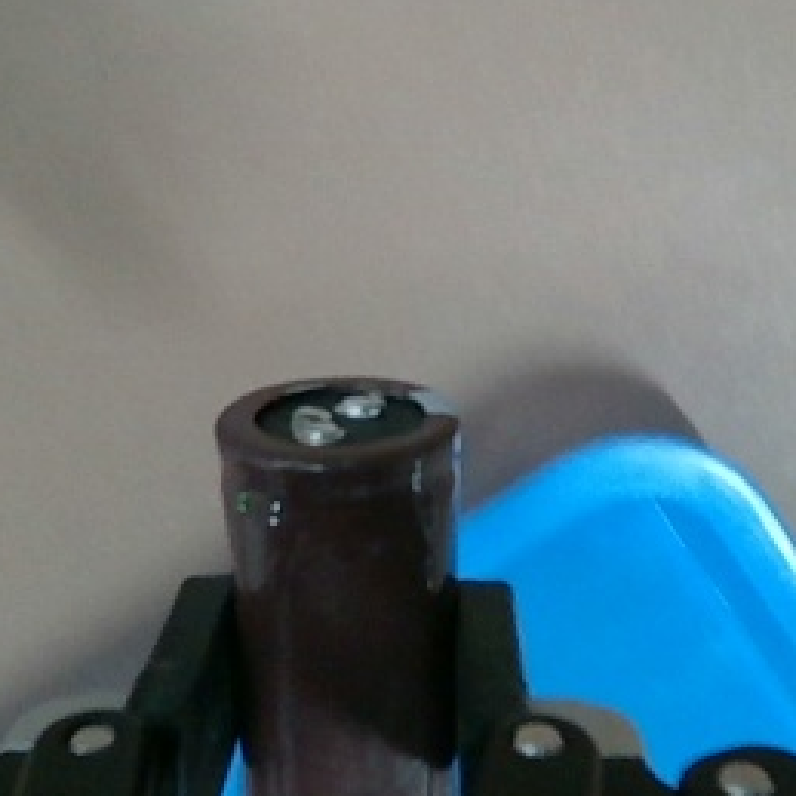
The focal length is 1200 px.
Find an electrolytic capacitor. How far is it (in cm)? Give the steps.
Location: (342, 643)
Edges: (238, 646), (456, 646)
Size in pixels = 456 - 238 = 218 px
Actual size ≈ 2.7 cm
Distance from the camera = focal length × actual size / size in pixels = 1200 × 2.7 / 218 = 14.9 cm
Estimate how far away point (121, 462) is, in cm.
30.5
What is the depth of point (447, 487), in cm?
14.3
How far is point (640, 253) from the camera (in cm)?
29.7
